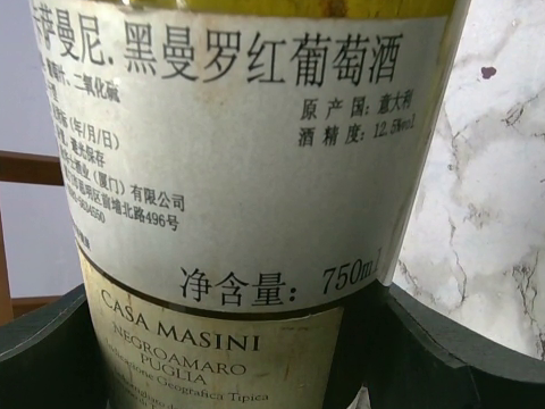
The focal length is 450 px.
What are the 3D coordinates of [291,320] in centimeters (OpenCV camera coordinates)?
(0.3, 2.1, 7.8)

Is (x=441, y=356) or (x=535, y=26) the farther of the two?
(x=535, y=26)

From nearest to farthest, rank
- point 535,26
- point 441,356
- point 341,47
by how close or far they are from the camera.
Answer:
point 341,47, point 441,356, point 535,26

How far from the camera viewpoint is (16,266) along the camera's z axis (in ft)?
2.080

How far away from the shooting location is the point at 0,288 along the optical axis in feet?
1.003

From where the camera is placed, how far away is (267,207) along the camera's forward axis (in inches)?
2.57

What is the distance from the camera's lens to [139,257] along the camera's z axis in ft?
0.235

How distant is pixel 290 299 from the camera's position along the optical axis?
0.076 metres

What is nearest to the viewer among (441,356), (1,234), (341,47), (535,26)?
(341,47)

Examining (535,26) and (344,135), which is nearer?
(344,135)

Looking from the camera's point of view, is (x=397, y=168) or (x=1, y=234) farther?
(x=1, y=234)

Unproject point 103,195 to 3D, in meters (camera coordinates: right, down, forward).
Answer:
(-0.026, -0.001, 0.069)

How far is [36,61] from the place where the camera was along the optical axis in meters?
0.654

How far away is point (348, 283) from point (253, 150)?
34 mm

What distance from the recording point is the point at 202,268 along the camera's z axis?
7.0 cm

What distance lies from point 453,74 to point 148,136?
0.280 m

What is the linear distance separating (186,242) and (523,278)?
0.792ft

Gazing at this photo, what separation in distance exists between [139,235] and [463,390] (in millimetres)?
55

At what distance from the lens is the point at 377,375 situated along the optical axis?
0.115 meters

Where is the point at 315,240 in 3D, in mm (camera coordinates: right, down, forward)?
(7, 6, 71)

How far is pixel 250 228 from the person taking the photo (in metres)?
0.067

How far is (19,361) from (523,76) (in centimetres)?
28.0

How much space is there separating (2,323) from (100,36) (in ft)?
0.967
